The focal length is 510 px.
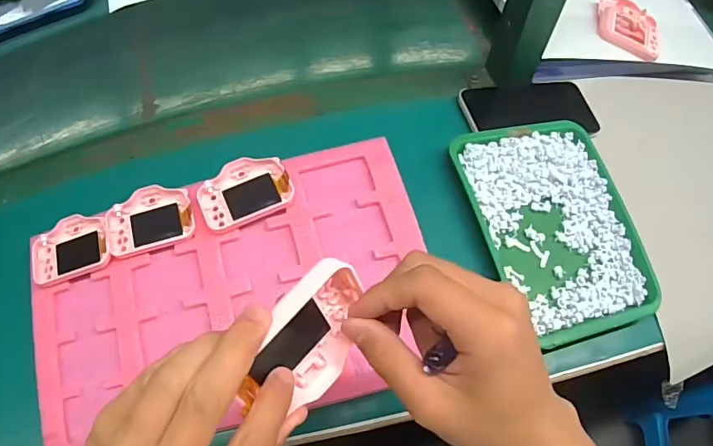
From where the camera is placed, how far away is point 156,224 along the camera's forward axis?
45.0cm

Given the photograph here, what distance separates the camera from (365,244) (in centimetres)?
45.2

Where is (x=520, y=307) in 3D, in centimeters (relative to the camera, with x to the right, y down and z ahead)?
(7.9, 3.7, 23.3)

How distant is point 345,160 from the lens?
19.38 inches

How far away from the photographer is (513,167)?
0.488m

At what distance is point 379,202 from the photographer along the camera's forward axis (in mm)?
472

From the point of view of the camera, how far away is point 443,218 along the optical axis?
18.57 inches

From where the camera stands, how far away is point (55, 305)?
41.4cm

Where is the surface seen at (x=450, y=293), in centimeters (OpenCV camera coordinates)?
(4.2, 3.0, 22.5)

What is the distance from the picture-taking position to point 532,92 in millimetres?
553

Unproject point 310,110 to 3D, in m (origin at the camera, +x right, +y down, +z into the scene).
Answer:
(-0.044, -0.117, 0.522)

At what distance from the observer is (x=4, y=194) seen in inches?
18.92
